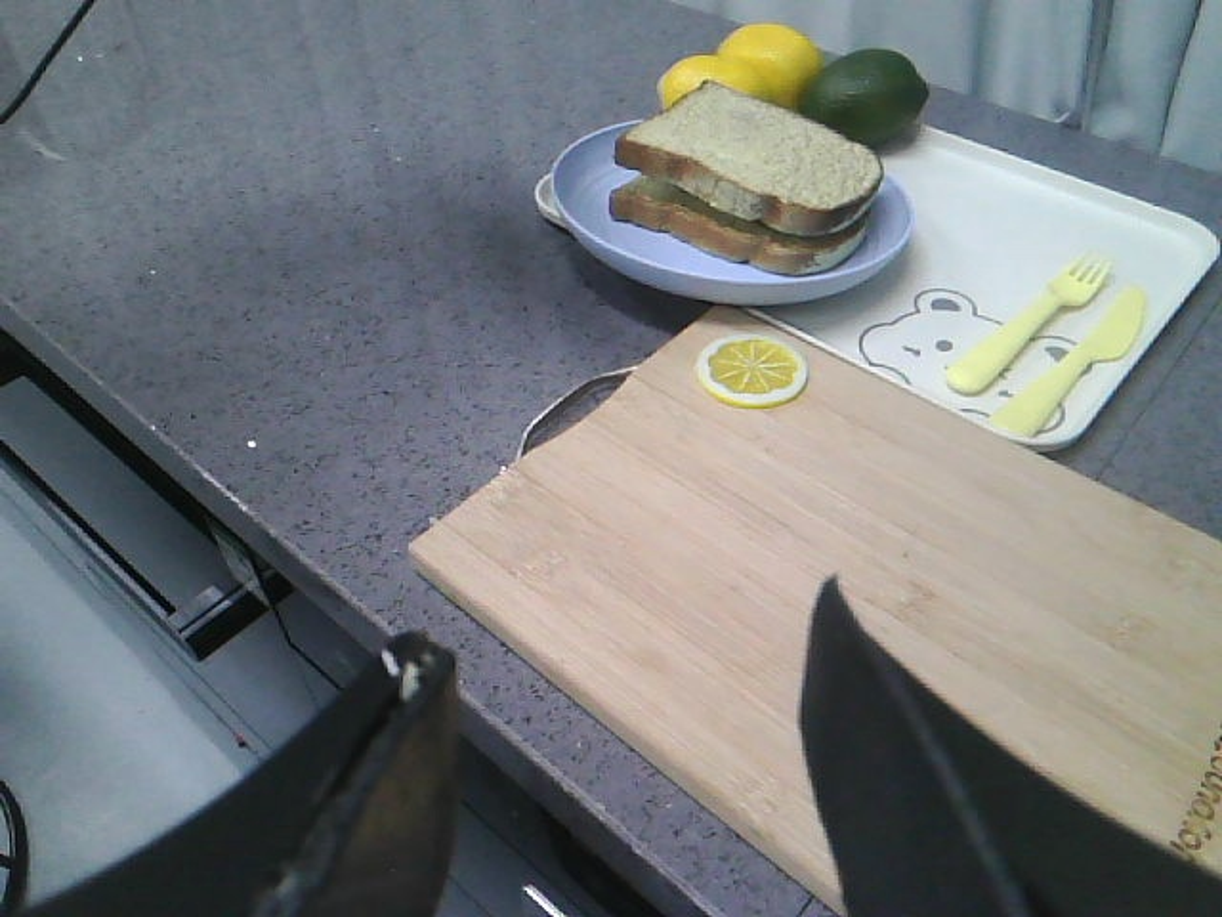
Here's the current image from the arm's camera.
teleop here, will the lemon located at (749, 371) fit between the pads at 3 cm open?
nope
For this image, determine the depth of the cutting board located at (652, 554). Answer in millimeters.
415 mm
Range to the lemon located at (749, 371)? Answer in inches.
19.5 in
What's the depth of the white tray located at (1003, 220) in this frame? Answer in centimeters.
62.5 cm
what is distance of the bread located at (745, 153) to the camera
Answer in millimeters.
558 mm
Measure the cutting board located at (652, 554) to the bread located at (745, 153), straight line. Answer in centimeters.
26.9 cm
